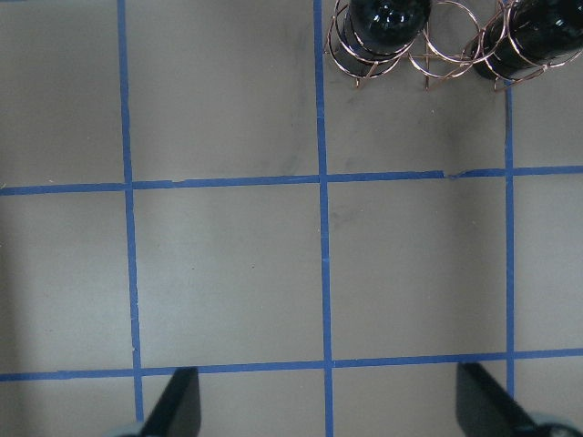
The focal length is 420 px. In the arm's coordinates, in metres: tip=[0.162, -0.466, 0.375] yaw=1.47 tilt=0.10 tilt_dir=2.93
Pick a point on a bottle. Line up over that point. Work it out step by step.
Bottle: at (545, 27)
Going straight down, the gripper lands at: (301, 265)
Gap right in the image ≈ 0.220 m
Gap up in the image ≈ 0.227 m
Image right, in the arm's axes = (cos(yaw), sin(yaw)) = (cos(1.47), sin(1.47)) = (0.101, 0.995)
Image up, in the arm's axes = (-sin(yaw), cos(yaw)) = (-0.995, 0.101)
Move = gap right · image right + gap up · image up = 0.220 · (0.101, 0.995) + 0.227 · (-0.995, 0.101) = (-0.204, 0.242) m
Target = tip + move = (0.162, -0.466) + (-0.204, 0.242) = (-0.042, -0.224) m
Distance to move = √((-0.204)² + 0.242²) = 0.317 m
Lined up already (within 0.02 m)? 0.317 ≥ 0.02, so no
